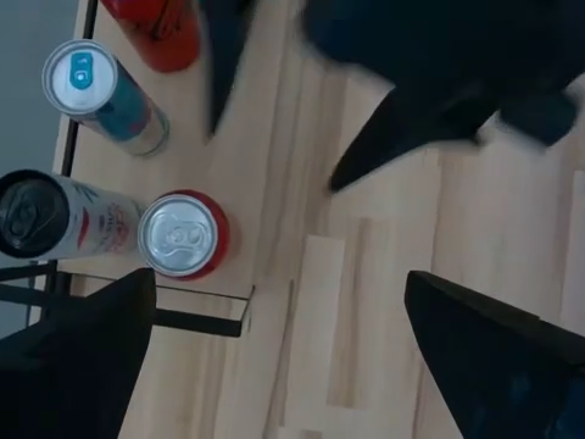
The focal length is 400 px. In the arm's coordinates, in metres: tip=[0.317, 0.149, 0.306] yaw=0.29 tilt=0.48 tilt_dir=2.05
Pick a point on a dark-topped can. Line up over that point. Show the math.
Dark-topped can: pixel (54, 218)
Where the gripper would land: (295, 276)
Gap right in the image ≈ -0.143 m
Gap up in the image ≈ 0.038 m
Image right, in the arm's axes = (cos(yaw), sin(yaw)) = (cos(0.29), sin(0.29)) = (0.958, 0.286)
Image up, in the arm's axes = (-sin(yaw), cos(yaw)) = (-0.286, 0.958)
Move = gap right * image right + gap up * image up = -0.143 * (0.958, 0.286) + 0.038 * (-0.286, 0.958) = (-0.148, -0.004) m
Target = tip + move = (0.317, 0.149) + (-0.148, -0.004) = (0.169, 0.145) m
Distance to move = sqrt((-0.148)^2 + (-0.004)^2) = 0.148 m
Lined up before the move (within 0.02 m)? 0.148 >= 0.02, so no
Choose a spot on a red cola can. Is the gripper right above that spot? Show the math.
Red cola can: pixel (160, 24)
Where the gripper would land: (295, 276)
Gap right in the image ≈ -0.102 m
Gap up in the image ≈ 0.199 m
Image right, in the arm's axes = (cos(yaw), sin(yaw)) = (cos(0.29), sin(0.29)) = (0.958, 0.286)
Image up, in the arm's axes = (-sin(yaw), cos(yaw)) = (-0.286, 0.958)
Move = gap right * image right + gap up * image up = -0.102 * (0.958, 0.286) + 0.199 * (-0.286, 0.958) = (-0.155, 0.161) m
Target = tip + move = (0.317, 0.149) + (-0.155, 0.161) = (0.162, 0.310) m
Distance to move = sqrt((-0.155)^2 + 0.161^2) = 0.223 m
Lined up (within 0.02 m)? 0.223 >= 0.02, so no
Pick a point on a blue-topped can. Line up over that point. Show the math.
Blue-topped can: pixel (95, 93)
Where the gripper would land: (295, 276)
Gap right in the image ≈ -0.130 m
Gap up in the image ≈ 0.124 m
Image right, in the arm's axes = (cos(yaw), sin(yaw)) = (cos(0.29), sin(0.29)) = (0.958, 0.286)
Image up, in the arm's axes = (-sin(yaw), cos(yaw)) = (-0.286, 0.958)
Move = gap right * image right + gap up * image up = -0.130 * (0.958, 0.286) + 0.124 * (-0.286, 0.958) = (-0.160, 0.082) m
Target = tip + move = (0.317, 0.149) + (-0.160, 0.082) = (0.157, 0.231) m
Distance to move = sqrt((-0.160)^2 + 0.082^2) = 0.180 m
Lined up before the move (within 0.02 m)? 0.180 >= 0.02, so no
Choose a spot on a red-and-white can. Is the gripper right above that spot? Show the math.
Red-and-white can: pixel (184, 224)
Where the gripper would land: (295, 276)
Gap right in the image ≈ -0.074 m
Gap up in the image ≈ 0.037 m
Image right, in the arm's axes = (cos(yaw), sin(yaw)) = (cos(0.29), sin(0.29)) = (0.958, 0.286)
Image up, in the arm's axes = (-sin(yaw), cos(yaw)) = (-0.286, 0.958)
Move = gap right * image right + gap up * image up = -0.074 * (0.958, 0.286) + 0.037 * (-0.286, 0.958) = (-0.081, 0.014) m
Target = tip + move = (0.317, 0.149) + (-0.081, 0.014) = (0.236, 0.163) m
Distance to move = sqrt((-0.081)^2 + 0.014^2) = 0.082 m
Lined up (within 0.02 m)? 0.082 >= 0.02, so no
